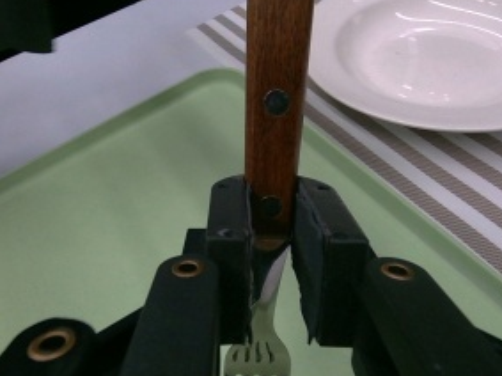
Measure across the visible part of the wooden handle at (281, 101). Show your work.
Actual span ≈ 1.1 cm
Opposite edges: (246, 100), (301, 102)
Span in pixels = √((301 - 246)² + (102 - 100)²) = 55 px
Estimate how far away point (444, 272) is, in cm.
20.3
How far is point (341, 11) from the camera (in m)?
0.33
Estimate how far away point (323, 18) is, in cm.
32.7
